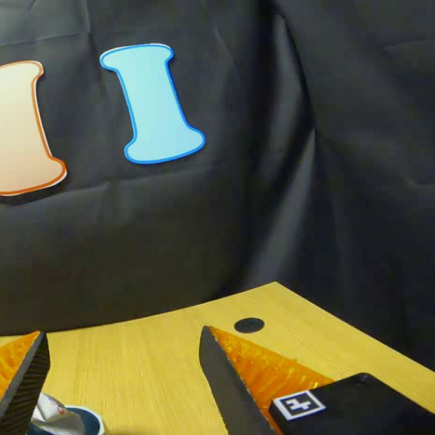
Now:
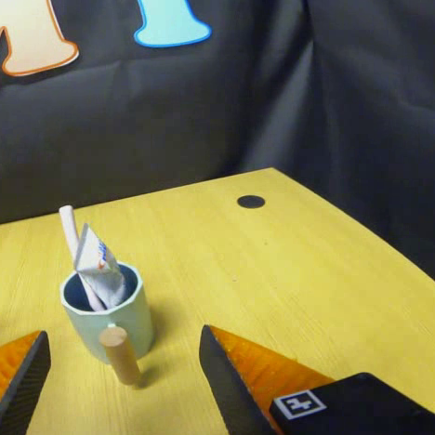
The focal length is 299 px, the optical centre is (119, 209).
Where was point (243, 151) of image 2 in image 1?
[245, 266]
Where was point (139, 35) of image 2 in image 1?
[130, 150]
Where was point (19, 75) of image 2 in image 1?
[6, 195]
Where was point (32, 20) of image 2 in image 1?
[20, 132]
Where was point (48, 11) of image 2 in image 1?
[36, 121]
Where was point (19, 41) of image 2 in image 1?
[6, 155]
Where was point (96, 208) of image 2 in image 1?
[87, 332]
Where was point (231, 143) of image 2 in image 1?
[231, 260]
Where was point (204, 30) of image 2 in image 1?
[198, 138]
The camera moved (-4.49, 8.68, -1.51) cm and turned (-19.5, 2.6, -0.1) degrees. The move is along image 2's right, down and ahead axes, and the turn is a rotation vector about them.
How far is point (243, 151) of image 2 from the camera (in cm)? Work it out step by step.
In image 1: (245, 266)
Lens distortion: too large to triangulate
Estimated depth ≈ 67.8 cm
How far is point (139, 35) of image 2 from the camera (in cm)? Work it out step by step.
In image 1: (130, 150)
Lens distortion: too large to triangulate
Estimated depth ≈ 51.5 cm
